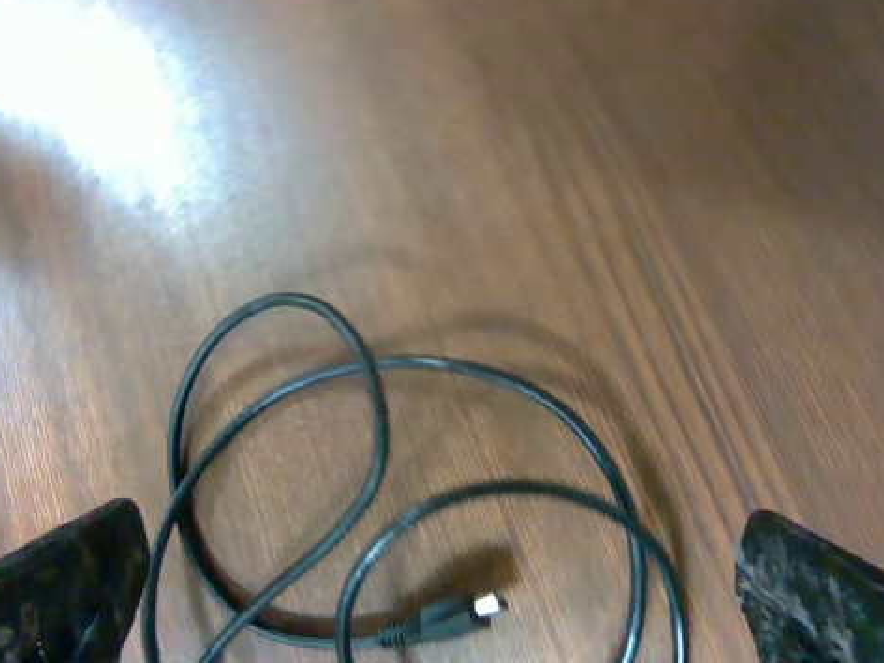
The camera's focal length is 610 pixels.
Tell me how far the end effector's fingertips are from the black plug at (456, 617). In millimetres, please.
Close to 165 millimetres.
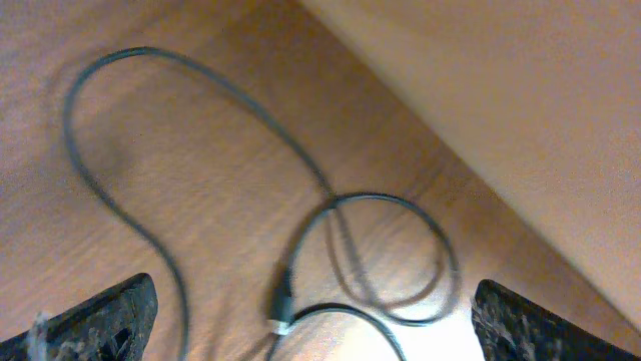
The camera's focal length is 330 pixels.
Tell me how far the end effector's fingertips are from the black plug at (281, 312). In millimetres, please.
Close to 193 millimetres.
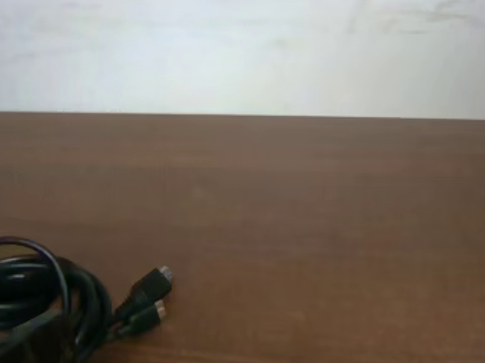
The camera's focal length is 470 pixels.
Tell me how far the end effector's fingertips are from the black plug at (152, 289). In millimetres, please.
Close to 261 millimetres.
